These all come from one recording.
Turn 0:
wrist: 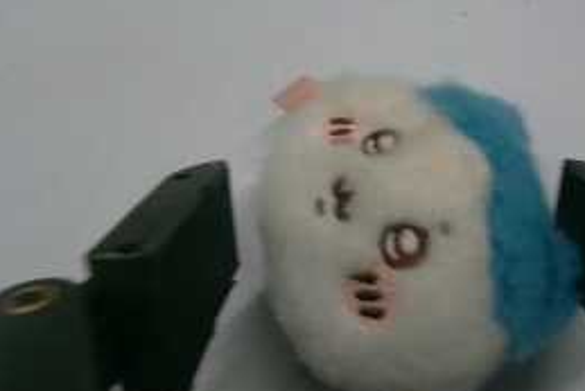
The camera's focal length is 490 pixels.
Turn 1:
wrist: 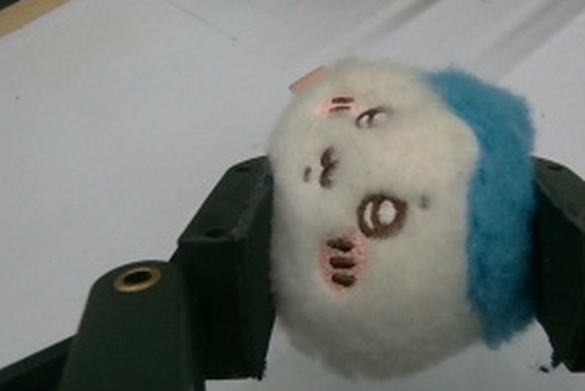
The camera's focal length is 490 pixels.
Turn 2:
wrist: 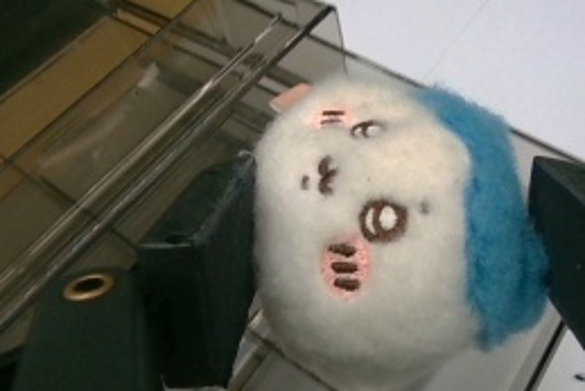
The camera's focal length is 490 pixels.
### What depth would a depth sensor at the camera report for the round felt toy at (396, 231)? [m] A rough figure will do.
I'd say 0.09 m.

